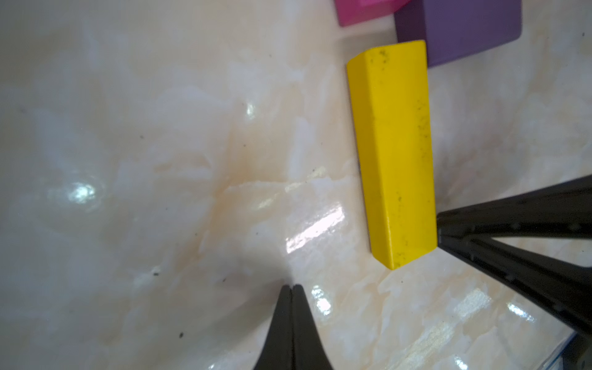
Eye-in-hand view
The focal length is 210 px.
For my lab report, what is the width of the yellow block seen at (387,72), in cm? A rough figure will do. 3 centimetres
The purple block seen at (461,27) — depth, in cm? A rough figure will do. 9 centimetres
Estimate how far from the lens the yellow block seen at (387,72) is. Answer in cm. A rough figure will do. 8 centimetres
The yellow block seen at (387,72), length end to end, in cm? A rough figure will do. 9 centimetres
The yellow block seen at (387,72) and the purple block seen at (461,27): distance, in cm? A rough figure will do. 4 centimetres
